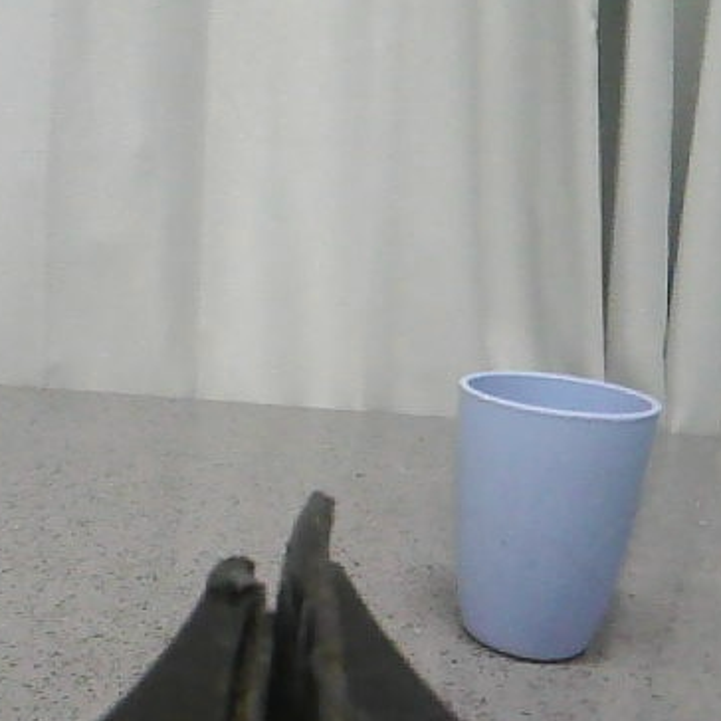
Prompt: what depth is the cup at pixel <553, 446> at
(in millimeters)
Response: 364 mm

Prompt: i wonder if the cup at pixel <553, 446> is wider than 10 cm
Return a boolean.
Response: false

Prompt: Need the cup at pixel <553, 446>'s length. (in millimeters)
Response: 123 mm

